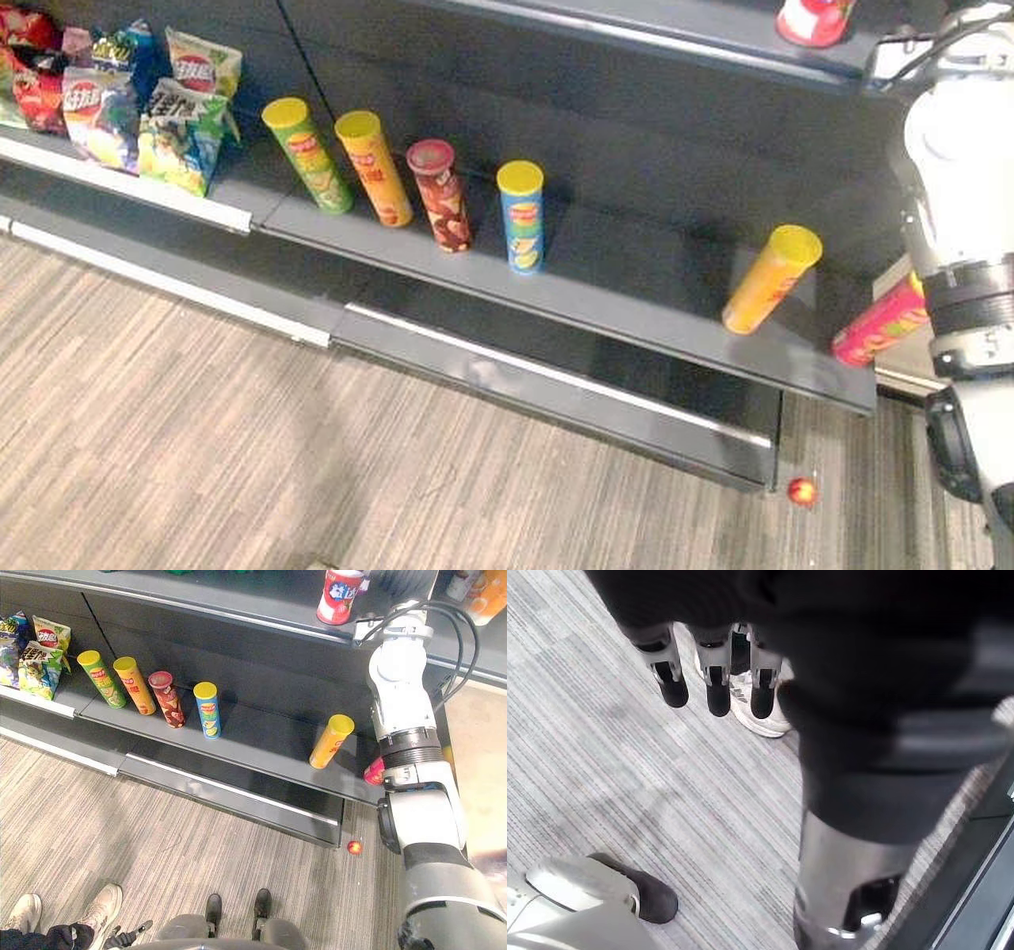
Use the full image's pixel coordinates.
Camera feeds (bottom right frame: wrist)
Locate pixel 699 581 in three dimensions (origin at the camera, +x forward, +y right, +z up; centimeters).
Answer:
(6.9, -1.4, 4.0)

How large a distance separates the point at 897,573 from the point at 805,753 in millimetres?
43

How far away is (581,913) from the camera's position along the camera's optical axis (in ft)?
0.663

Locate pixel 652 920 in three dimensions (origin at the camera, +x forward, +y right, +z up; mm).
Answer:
(497, -190, -283)

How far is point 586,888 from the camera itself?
23.8 centimetres

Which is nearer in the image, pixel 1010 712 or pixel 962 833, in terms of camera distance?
pixel 962 833

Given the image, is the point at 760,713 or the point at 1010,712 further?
the point at 1010,712

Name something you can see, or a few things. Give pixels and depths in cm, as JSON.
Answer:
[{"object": "striped grey floor", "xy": [553, 733], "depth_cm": 56.3}]

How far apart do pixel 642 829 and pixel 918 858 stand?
61.0cm

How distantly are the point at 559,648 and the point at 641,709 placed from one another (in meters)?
0.208

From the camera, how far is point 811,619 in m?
0.060

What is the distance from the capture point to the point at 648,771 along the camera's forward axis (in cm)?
58.5

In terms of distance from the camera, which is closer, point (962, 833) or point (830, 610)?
point (830, 610)

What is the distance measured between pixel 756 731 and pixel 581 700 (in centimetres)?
36.7

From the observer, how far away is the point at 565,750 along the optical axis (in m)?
0.559

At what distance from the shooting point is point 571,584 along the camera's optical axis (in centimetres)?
66.6

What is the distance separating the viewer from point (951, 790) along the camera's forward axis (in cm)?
7.4

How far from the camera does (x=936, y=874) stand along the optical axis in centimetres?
67.4
